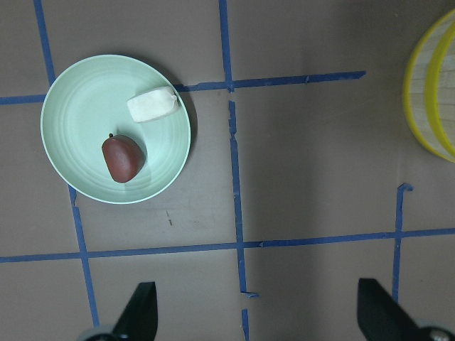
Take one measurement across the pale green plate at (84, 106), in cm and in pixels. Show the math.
Actual size ≈ 19.8 cm
Edges: (60, 74), (170, 184)
Size in pixels = √((170 − 60)² + (184 − 74)²) = 156 px
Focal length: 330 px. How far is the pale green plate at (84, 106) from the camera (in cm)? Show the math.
Depth = focal length × actual size / size in pixels = 330 × 19.8 / 156 = 41.9 cm
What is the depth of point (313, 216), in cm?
49.4
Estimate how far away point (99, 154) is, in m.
0.47
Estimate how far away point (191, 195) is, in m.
0.49
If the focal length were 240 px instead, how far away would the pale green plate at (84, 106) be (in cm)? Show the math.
Depth = focal length × actual size / size in pixels = 240 × 19.8 / 156 = 30.5 cm
